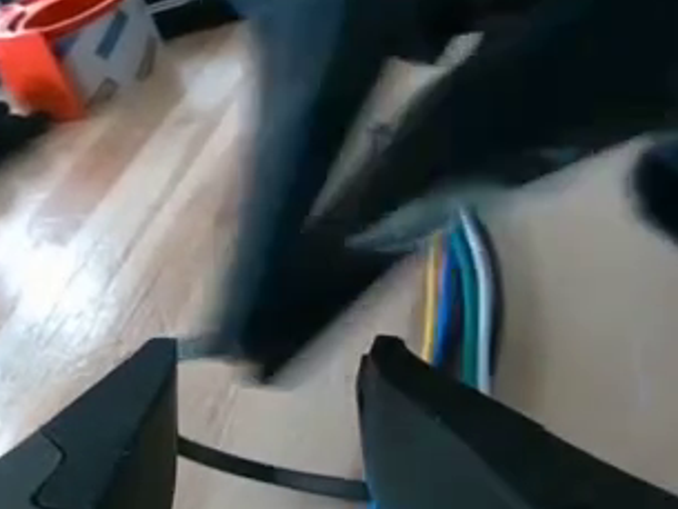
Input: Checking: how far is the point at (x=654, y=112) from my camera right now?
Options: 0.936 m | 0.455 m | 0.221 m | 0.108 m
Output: 0.108 m
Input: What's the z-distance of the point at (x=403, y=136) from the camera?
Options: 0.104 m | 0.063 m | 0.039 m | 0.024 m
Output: 0.104 m
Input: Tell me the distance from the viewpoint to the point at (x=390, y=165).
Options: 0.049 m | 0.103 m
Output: 0.103 m
